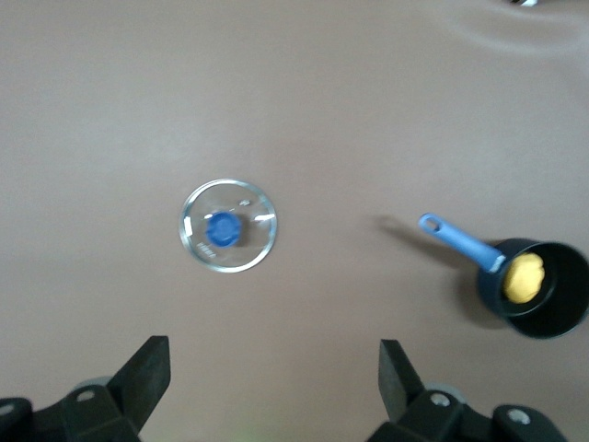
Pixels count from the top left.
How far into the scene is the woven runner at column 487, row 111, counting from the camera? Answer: Not in this picture.
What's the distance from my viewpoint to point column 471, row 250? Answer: ~57.4 cm.
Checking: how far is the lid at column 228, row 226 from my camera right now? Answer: ~60.8 cm.
